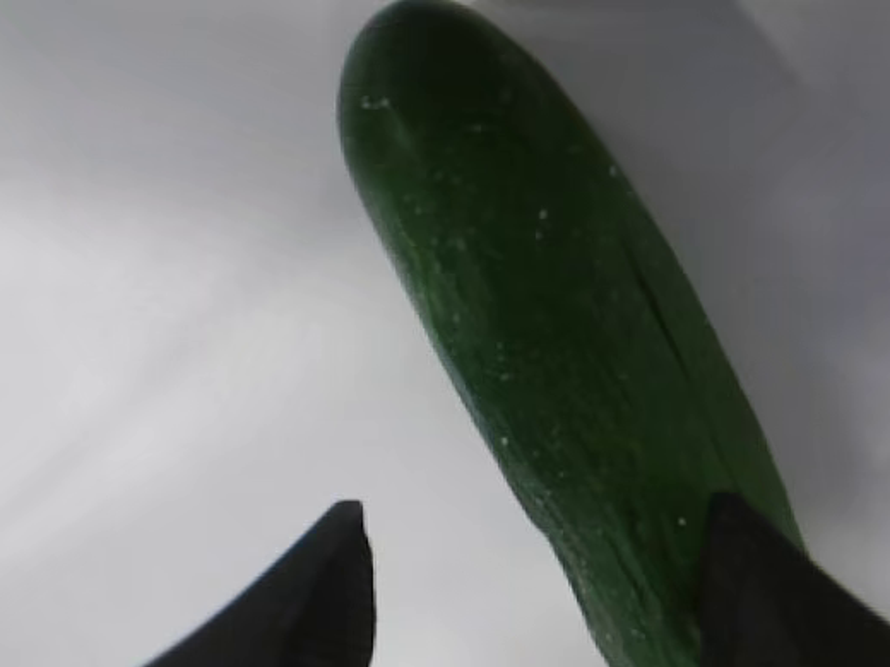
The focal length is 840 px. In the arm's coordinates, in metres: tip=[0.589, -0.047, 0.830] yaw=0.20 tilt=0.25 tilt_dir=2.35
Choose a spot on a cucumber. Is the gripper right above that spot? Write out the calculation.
Cucumber: at (553, 392)
Spot straight below the gripper: (563, 446)
Gap right in the image ≈ 0.003 m
Gap up in the image ≈ 0.025 m
Image right, in the arm's axes = (cos(yaw), sin(yaw)) = (cos(0.20), sin(0.20)) = (0.980, 0.199)
Image up, in the arm's axes = (-sin(yaw), cos(yaw)) = (-0.199, 0.980)
Move = gap right × image right + gap up × image up = 0.003 × (0.980, 0.199) + 0.025 × (-0.199, 0.980) = (-0.002, 0.025) m
Goal = tip + move = (0.589, -0.047) + (-0.002, 0.025) = (0.587, -0.022) m
Distance to move = √((-0.002)² + 0.025²) = 0.025 m
Lined up (within 0.02 m)? 0.025 ≥ 0.02, so no
